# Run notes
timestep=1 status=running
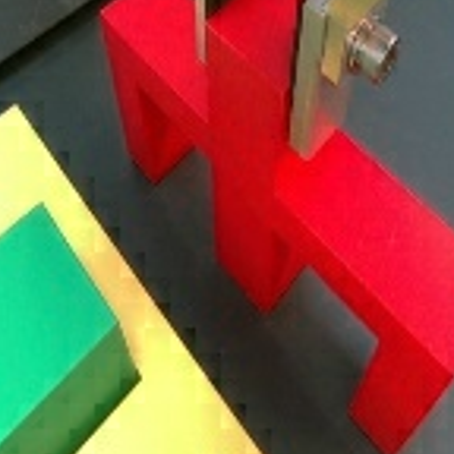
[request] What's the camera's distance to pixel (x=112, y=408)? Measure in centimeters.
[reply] 14.6 cm
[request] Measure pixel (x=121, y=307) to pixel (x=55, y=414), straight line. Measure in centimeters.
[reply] 3.5 cm
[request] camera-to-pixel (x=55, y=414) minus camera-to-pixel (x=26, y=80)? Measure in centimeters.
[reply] -14.6 cm
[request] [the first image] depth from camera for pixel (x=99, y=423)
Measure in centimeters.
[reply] 14.6 cm
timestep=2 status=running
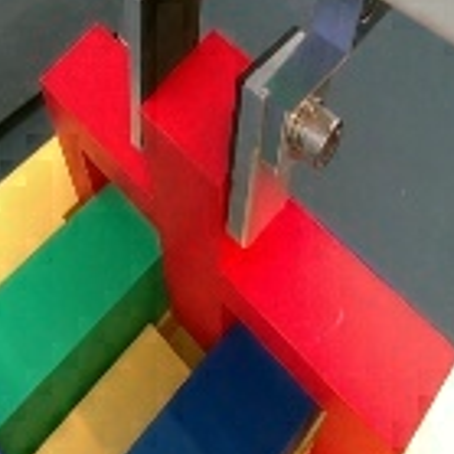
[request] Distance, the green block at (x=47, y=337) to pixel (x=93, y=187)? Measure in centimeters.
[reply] 5.8 cm
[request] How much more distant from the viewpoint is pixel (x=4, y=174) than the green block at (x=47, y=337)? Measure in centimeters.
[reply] 13.9 cm
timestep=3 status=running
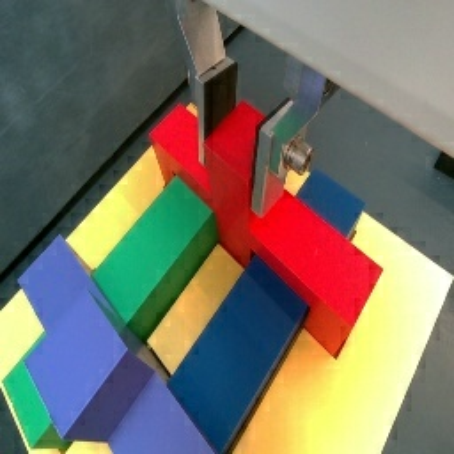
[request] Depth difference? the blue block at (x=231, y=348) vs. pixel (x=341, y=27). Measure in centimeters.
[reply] 8.1 cm
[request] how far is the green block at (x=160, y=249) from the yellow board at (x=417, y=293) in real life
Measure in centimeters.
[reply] 16.3 cm
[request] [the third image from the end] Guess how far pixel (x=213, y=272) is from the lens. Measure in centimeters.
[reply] 22.1 cm
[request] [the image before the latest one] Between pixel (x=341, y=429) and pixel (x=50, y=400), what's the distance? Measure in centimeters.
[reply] 10.6 cm
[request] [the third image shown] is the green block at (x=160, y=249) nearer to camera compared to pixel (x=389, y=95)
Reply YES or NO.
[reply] NO
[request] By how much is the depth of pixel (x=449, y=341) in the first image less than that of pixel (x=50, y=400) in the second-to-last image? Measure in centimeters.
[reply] 4.5 cm
